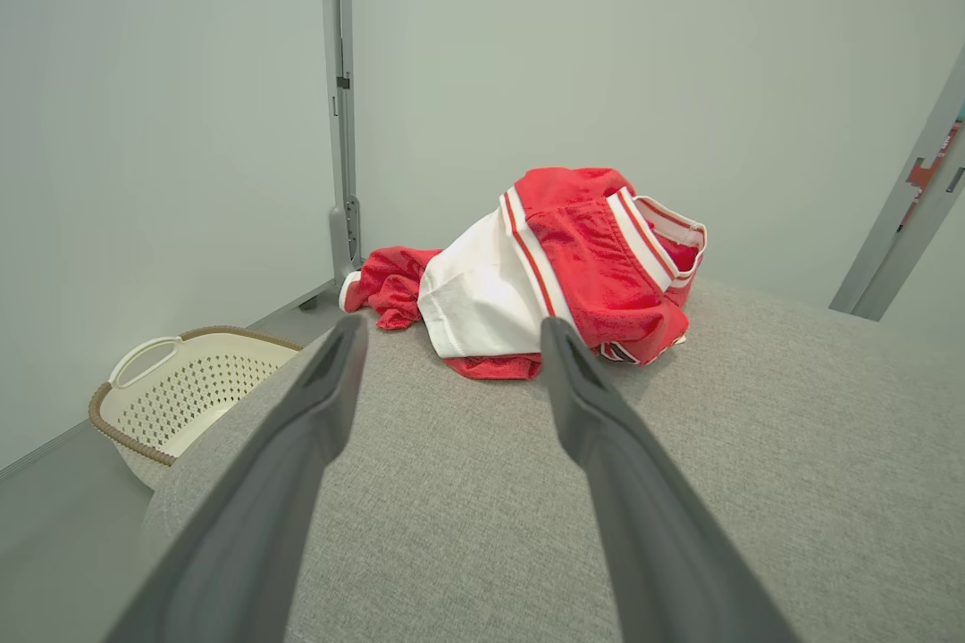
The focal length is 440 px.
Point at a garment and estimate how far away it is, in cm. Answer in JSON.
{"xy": [581, 253], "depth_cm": 27.4}
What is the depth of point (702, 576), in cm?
5.2
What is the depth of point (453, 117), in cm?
85.2
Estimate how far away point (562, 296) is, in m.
0.266
